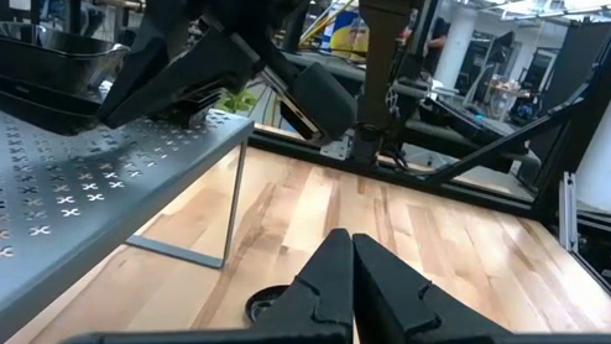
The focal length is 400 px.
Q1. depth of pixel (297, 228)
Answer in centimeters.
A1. 52.5 cm.

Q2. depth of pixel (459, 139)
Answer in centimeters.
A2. 102.8 cm.

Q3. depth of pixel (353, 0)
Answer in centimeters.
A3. 137.4 cm.

